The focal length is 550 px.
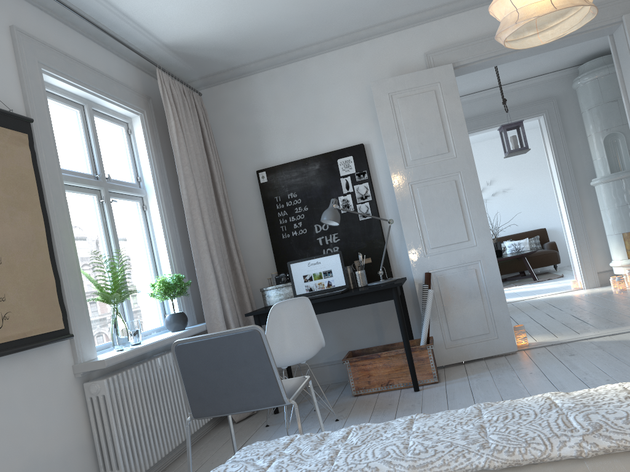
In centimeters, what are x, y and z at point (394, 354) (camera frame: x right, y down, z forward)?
(57, 78, 390)

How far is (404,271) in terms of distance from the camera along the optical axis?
4.50 metres

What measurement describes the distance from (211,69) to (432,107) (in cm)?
188

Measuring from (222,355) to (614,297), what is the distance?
200 inches

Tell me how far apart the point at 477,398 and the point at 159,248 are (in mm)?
2406

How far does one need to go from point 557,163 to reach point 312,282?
14.4 feet

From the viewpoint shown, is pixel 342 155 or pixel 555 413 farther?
pixel 342 155

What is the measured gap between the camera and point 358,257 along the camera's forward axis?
4.52 m

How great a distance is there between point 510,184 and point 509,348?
7445 millimetres

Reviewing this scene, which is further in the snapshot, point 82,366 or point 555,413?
point 82,366

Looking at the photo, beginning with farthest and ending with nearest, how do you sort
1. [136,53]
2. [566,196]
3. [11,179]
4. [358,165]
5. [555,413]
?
[566,196], [358,165], [136,53], [11,179], [555,413]

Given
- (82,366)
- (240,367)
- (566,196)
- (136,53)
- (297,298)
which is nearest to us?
(240,367)

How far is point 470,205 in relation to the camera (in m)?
4.30

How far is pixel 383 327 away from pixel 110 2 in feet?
10.1

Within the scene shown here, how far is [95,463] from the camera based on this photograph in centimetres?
274

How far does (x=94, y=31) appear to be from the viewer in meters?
3.52

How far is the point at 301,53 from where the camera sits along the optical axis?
181 inches

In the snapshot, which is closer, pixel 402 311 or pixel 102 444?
pixel 102 444

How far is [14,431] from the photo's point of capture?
230 cm

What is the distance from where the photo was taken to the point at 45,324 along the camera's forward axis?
2564 mm

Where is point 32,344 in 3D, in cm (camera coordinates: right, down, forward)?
(-127, 44, 245)

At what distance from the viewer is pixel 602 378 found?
3.18 m

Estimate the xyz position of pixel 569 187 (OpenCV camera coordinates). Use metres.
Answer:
(3.27, -0.75, 7.00)
